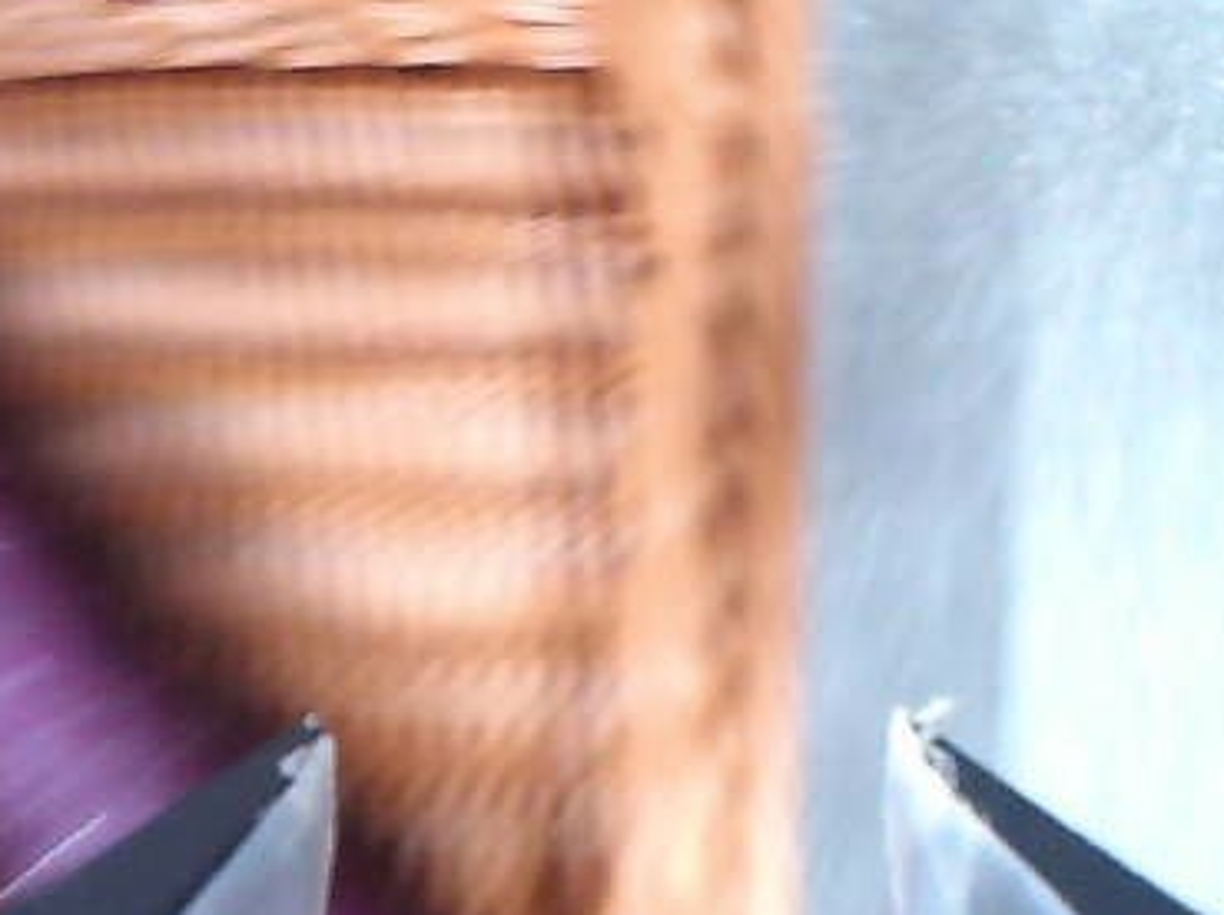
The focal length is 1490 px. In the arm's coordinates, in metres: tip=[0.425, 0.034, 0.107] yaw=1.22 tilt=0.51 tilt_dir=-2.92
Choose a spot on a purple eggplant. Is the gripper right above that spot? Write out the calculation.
Purple eggplant: at (54, 740)
Spot straight below the gripper: (713, 722)
Offset right in the image ≈ -0.089 m
Offset up in the image ≈ -0.007 m
Image right, in the arm's axes = (cos(yaw), sin(yaw)) = (cos(1.22), sin(1.22)) = (0.344, 0.939)
Image up, in the arm's axes = (-sin(yaw), cos(yaw)) = (-0.939, 0.344)
Move = offset right * image right + offset up * image up = -0.089 * (0.344, 0.939) + (-0.007) * (-0.939, 0.344) = (-0.024, -0.086) m
Target = tip + move = (0.425, 0.034) + (-0.024, -0.086) = (0.401, -0.052) m
Length of the move = sqrt((-0.024)^2 + (-0.086)^2) = 0.089 m
Lined up (within 0.02 m)? 0.089 >= 0.02, so no
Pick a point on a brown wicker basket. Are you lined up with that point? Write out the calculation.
Brown wicker basket: at (320, 44)
Spot straight below the gripper: (713, 722)
Offset right in the image ≈ -0.068 m
Offset up in the image ≈ 0.091 m
Image right, in the arm's axes = (cos(yaw), sin(yaw)) = (cos(1.22), sin(1.22)) = (0.344, 0.939)
Image up, in the arm's axes = (-sin(yaw), cos(yaw)) = (-0.939, 0.344)
Move = offset right * image right + offset up * image up = -0.068 * (0.344, 0.939) + 0.091 * (-0.939, 0.344) = (-0.109, -0.033) m
Target = tip + move = (0.425, 0.034) + (-0.109, -0.033) = (0.316, 0.001) m
Length of the move = sqrt((-0.109)^2 + (-0.033)^2) = 0.114 m
Lined up (within 0.02 m)? 0.114 >= 0.02, so no
